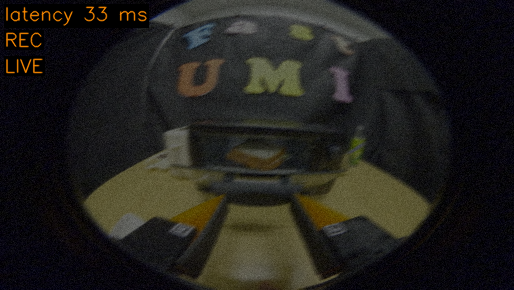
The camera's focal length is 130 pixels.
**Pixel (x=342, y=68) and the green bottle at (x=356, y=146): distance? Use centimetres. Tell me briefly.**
About 75.1 centimetres apart.

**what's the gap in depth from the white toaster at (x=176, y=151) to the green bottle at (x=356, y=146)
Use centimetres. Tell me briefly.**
Looks like 12.3 centimetres.

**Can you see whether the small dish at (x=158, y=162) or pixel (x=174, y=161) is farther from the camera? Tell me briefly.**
Looks like the small dish at (x=158, y=162).

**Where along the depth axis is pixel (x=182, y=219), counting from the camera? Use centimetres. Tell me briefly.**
Roughly 8.2 centimetres.

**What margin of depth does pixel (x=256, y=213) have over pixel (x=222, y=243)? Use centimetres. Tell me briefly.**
Pixel (x=256, y=213) sits 8.5 centimetres further back.

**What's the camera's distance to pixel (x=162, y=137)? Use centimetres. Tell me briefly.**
Pixel (x=162, y=137) sits about 69.7 centimetres away.

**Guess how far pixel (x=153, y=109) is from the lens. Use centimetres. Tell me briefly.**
That's 64.1 centimetres.

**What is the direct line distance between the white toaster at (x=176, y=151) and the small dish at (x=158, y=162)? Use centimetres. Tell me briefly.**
About 17.6 centimetres, straight-line.

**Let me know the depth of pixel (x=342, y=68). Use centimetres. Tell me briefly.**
That's 64.5 centimetres.

